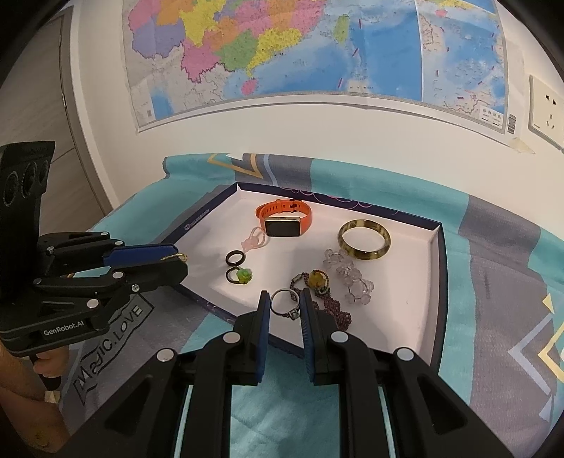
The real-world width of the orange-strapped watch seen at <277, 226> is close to 6.3 cm.
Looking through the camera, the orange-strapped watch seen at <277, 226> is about 25.0 cm away.
